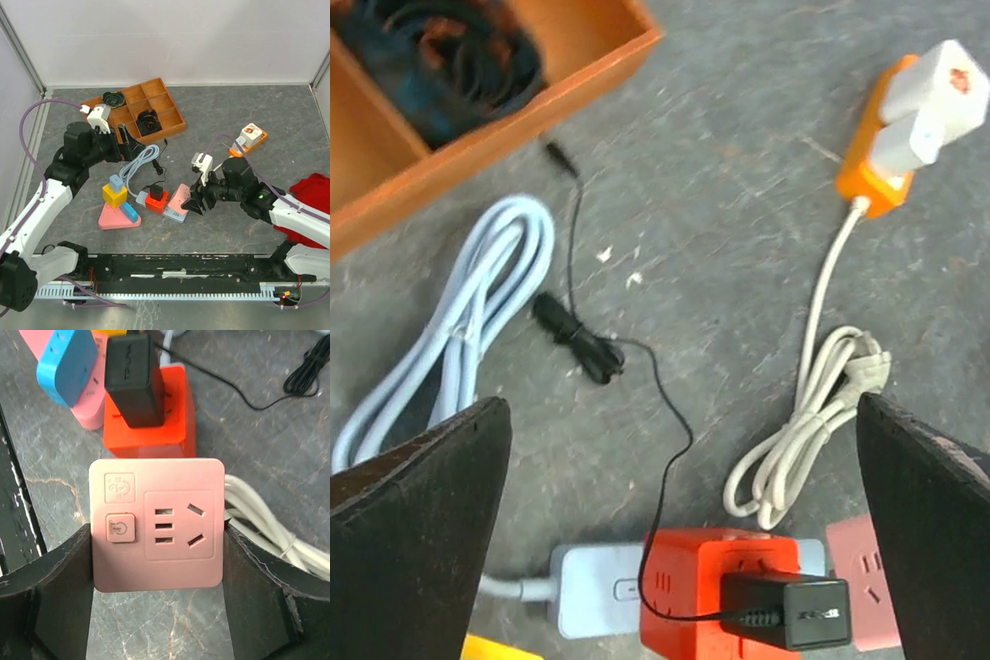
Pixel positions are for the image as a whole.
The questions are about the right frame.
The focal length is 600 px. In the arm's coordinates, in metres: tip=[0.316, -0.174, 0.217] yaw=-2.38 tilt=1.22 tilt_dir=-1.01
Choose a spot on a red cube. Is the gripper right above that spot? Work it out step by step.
Red cube: pixel (701, 585)
Where the gripper would land: (509, 460)
Error right in the image ≈ 0.073 m
Error up in the image ≈ -0.058 m
Image right, in the arm's axes = (cos(yaw), sin(yaw)) = (cos(-2.38), sin(-2.38)) = (-0.724, -0.690)
Image up, in the arm's axes = (-sin(yaw), cos(yaw)) = (0.690, -0.724)
Move = error right × image right + error up × image up = 0.073 × (-0.724, -0.690) + (-0.058) × (0.690, -0.724) = (-0.093, -0.008) m
Goal = tip + move = (0.316, -0.174) + (-0.093, -0.008) = (0.223, -0.182) m
Distance to move = √((-0.093)² + (-0.008)²) = 0.093 m
Lined up (within 0.02 m)? 0.093 ≥ 0.02, so no
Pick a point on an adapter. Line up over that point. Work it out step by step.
Adapter: pixel (783, 610)
Where the gripper would land: (509, 460)
Error right in the image ≈ 0.084 m
Error up in the image ≈ -0.064 m
Image right, in the arm's axes = (cos(yaw), sin(yaw)) = (cos(-2.38), sin(-2.38)) = (-0.724, -0.690)
Image up, in the arm's axes = (-sin(yaw), cos(yaw)) = (0.690, -0.724)
Move = error right × image right + error up × image up = 0.084 × (-0.724, -0.690) + (-0.064) × (0.690, -0.724) = (-0.105, -0.012) m
Goal = tip + move = (0.316, -0.174) + (-0.105, -0.012) = (0.211, -0.186) m
Distance to move = √((-0.105)² + (-0.012)²) = 0.106 m
Lined up before moving (within 0.02 m)? 0.106 ≥ 0.02, so no
